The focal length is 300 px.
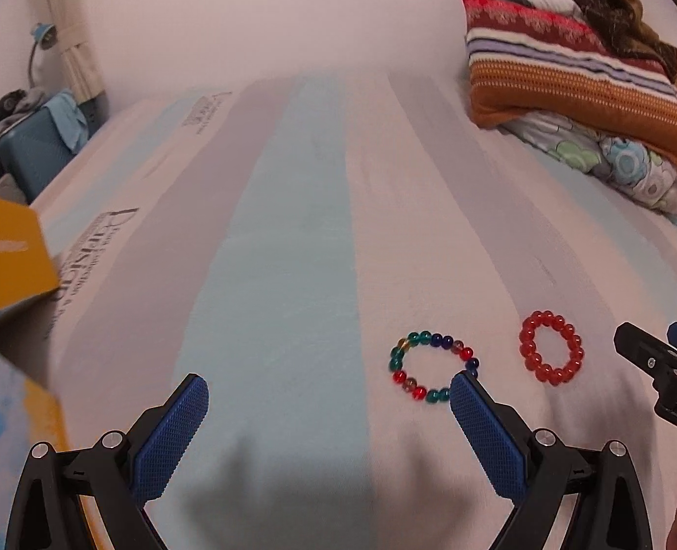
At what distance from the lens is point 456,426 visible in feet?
0.58

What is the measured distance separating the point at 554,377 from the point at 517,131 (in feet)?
2.19

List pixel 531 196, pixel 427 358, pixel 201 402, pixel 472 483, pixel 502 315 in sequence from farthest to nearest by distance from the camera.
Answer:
pixel 531 196
pixel 502 315
pixel 427 358
pixel 472 483
pixel 201 402

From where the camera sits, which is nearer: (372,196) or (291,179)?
(372,196)

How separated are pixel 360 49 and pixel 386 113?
418mm

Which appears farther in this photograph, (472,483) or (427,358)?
(427,358)

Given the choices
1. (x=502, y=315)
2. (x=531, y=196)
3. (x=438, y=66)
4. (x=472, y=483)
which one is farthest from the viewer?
(x=438, y=66)

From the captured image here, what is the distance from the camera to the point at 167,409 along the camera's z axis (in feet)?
0.25

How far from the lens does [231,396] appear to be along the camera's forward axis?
0.19m

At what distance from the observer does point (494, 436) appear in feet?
0.23

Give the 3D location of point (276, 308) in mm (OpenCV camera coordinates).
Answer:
(-53, 28, 250)

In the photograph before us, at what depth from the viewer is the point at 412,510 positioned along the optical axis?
5.42 inches

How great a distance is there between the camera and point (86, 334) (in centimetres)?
22.3

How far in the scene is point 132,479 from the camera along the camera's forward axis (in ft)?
0.16

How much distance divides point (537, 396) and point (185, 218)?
1.425ft

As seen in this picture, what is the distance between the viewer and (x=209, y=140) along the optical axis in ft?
1.84

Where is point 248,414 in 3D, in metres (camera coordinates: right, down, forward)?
(-0.061, 0.094, 0.184)

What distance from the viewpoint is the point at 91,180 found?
491 millimetres

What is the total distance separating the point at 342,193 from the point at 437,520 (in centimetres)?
36.4

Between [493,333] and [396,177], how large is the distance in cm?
27.6

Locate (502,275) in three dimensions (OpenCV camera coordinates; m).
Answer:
(0.169, -0.002, 0.278)

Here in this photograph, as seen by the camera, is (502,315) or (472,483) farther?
(502,315)

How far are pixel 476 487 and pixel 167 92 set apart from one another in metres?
1.28
